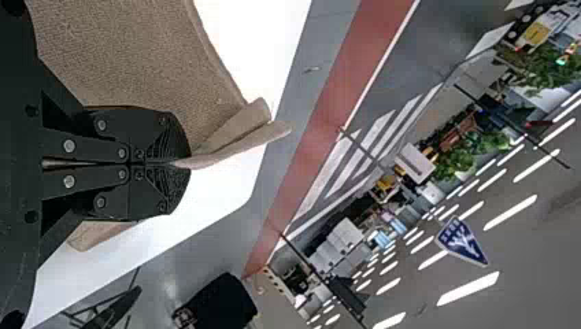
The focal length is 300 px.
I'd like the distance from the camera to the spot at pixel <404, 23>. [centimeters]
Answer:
274 cm from the camera.
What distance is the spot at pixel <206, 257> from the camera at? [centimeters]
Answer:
368 cm or so.
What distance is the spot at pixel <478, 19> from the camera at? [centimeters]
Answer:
Maybe 436 cm.
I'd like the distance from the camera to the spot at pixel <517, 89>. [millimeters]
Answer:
The camera is 7809 mm from the spot at pixel <517, 89>.
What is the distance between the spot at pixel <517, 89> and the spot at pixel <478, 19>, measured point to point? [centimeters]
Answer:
approx 473 cm
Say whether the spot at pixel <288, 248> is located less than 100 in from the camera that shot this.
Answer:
No
